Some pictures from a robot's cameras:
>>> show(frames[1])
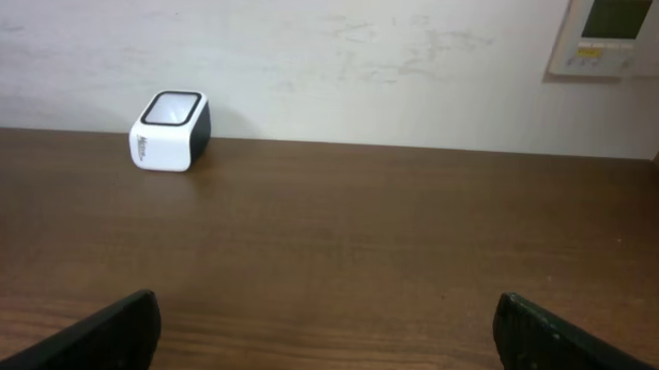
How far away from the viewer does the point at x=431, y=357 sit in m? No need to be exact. 0.27 metres.
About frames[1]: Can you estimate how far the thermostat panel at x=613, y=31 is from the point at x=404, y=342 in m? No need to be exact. 0.57 metres.
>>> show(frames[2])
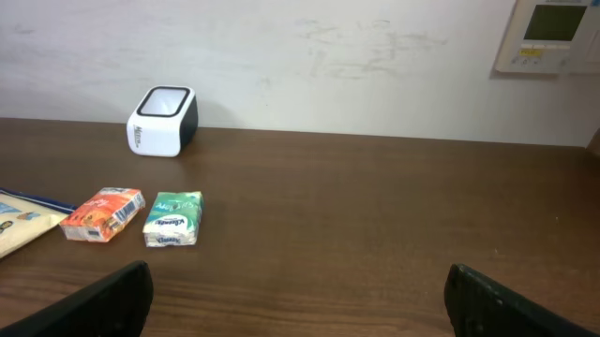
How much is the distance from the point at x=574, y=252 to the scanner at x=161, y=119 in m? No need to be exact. 0.59 metres.
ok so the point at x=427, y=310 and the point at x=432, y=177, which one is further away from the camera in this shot The point at x=432, y=177.
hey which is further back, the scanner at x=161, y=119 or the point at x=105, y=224 The scanner at x=161, y=119.
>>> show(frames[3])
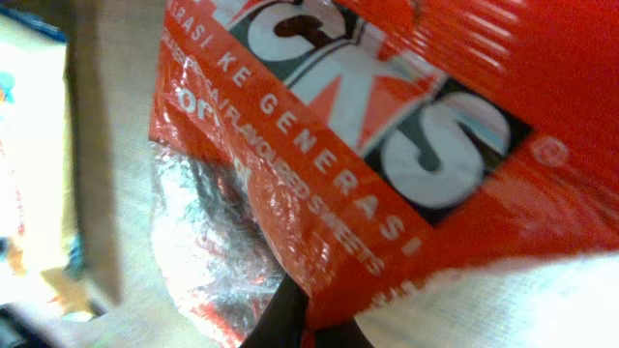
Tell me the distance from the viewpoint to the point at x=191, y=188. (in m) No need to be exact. 0.12 metres.
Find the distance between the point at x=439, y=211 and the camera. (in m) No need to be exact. 0.08 metres.
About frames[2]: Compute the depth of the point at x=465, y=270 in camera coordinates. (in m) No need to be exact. 0.09 metres.
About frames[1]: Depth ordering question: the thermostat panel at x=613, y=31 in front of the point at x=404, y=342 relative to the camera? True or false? False.
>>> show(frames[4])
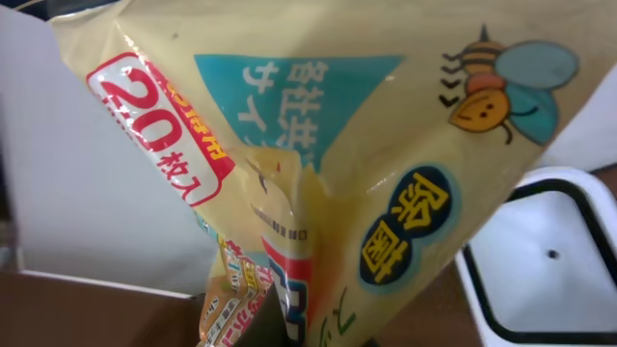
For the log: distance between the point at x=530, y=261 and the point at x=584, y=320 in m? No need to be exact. 0.03 metres.
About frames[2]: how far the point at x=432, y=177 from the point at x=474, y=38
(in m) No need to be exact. 0.27 metres.
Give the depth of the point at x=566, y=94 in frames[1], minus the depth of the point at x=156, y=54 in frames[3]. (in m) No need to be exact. 0.46 metres.
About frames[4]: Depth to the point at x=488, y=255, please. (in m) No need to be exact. 0.19 metres.
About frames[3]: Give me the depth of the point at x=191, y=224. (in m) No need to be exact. 0.12 metres.
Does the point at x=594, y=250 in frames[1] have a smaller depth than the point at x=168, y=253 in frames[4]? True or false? True.
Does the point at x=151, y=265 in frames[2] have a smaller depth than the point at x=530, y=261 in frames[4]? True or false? False.
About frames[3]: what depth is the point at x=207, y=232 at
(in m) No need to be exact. 0.12 metres.
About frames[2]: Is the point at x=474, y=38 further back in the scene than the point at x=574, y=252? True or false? True.
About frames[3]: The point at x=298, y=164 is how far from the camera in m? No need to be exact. 0.08 metres.
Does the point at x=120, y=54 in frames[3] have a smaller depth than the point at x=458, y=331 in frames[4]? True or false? True.
